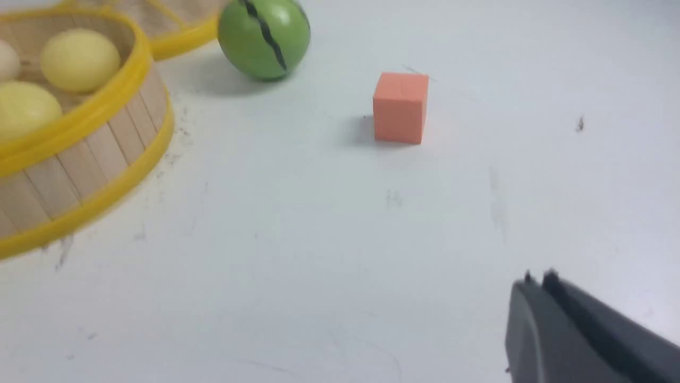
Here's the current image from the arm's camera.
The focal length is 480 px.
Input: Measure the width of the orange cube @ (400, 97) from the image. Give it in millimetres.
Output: roughly 36 millimetres
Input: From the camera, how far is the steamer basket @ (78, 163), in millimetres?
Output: It's about 293 millimetres away.
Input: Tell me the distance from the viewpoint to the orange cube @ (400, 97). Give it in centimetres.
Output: It's 32.1 centimetres away.
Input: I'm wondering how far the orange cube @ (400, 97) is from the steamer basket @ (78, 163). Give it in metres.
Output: Approximately 0.205 metres.
